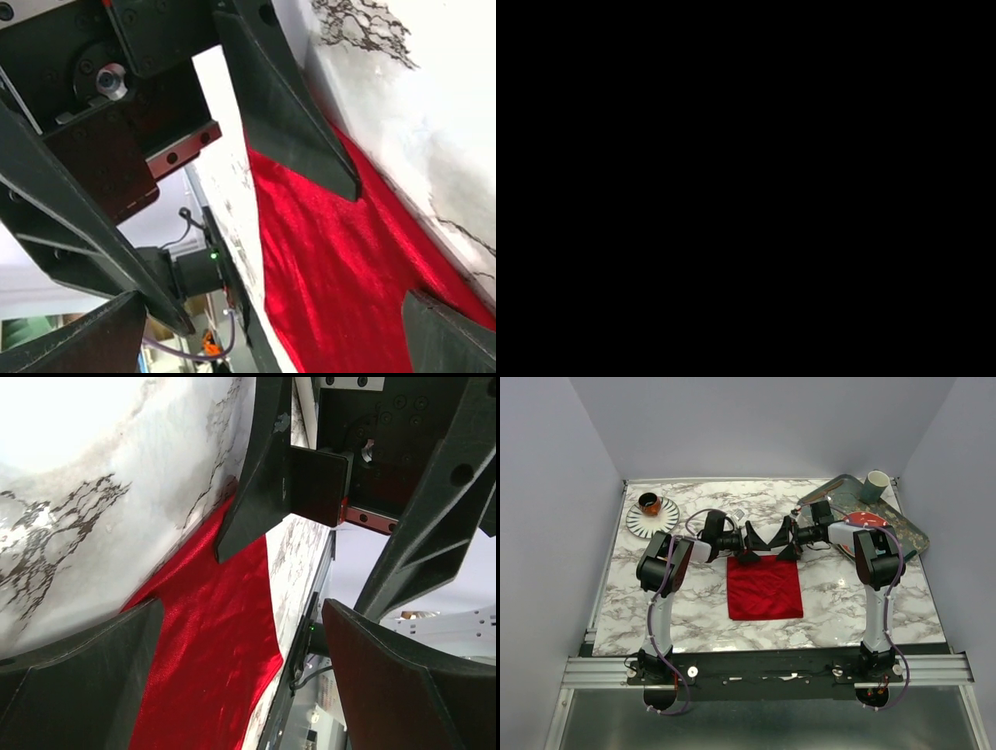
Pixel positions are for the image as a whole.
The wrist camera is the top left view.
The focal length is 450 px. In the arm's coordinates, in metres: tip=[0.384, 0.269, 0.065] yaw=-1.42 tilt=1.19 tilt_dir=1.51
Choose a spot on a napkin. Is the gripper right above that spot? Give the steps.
Napkin: pixel (357, 308)
Going straight down, the gripper lands at: (397, 263)
Error right in the image ≈ -0.025 m
Error up in the image ≈ -0.050 m
Image right, in the arm's axes = (cos(yaw), sin(yaw)) = (cos(-1.42), sin(-1.42)) = (0.150, -0.989)
Image up, in the arm's axes = (-sin(yaw), cos(yaw)) = (0.989, 0.150)
Move = error right × image right + error up × image up = -0.025 × (0.150, -0.989) + (-0.050) × (0.989, 0.150) = (-0.053, 0.017) m
New position = tip + move = (0.384, 0.269) + (-0.053, 0.017) = (0.331, 0.286) m
Length of the move = √((-0.053)² + 0.017²) = 0.056 m
Lined up (within 0.02 m)? 0.056 ≥ 0.02, so no
